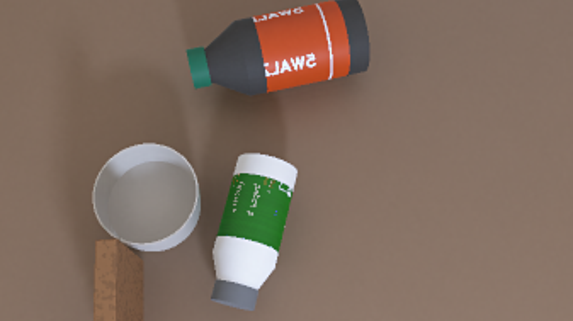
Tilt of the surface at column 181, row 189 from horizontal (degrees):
0 deg
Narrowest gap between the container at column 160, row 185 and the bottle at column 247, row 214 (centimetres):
2 centimetres
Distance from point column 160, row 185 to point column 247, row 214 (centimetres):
8 centimetres
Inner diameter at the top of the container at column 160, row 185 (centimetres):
7 centimetres
